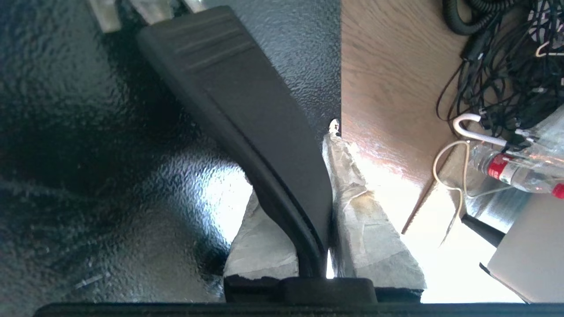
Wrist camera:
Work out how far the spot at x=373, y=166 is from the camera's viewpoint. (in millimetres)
The depth is 613 millimetres.
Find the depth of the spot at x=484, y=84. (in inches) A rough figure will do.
Somewhere near 27 inches.
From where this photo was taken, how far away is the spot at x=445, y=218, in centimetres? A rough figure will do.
Its depth is about 85 centimetres.
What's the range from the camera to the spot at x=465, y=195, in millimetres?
846 millimetres or so.
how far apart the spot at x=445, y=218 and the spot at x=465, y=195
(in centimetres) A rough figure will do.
~9 centimetres
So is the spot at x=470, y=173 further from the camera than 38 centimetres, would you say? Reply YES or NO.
YES
